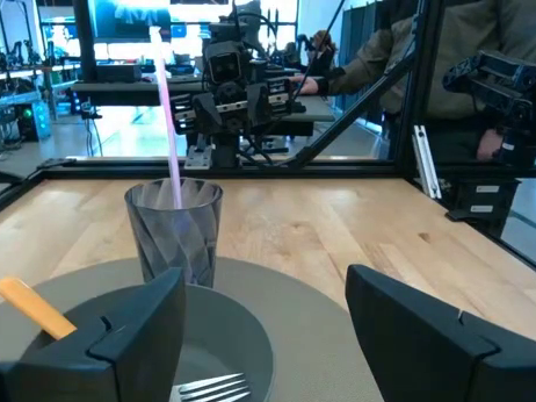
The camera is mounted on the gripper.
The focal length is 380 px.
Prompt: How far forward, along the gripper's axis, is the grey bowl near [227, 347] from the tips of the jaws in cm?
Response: 14.4 centimeters.

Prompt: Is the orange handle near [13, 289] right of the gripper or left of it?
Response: Left.

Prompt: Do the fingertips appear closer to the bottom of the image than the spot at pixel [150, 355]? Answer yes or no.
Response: No.

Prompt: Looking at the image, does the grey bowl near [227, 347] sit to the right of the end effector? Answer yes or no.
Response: No.

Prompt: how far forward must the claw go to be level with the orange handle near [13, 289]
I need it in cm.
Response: 12.9 centimeters.

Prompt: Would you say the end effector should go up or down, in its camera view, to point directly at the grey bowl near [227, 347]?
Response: Down.

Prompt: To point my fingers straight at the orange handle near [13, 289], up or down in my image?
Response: Down.

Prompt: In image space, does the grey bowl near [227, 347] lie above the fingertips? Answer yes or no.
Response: No.

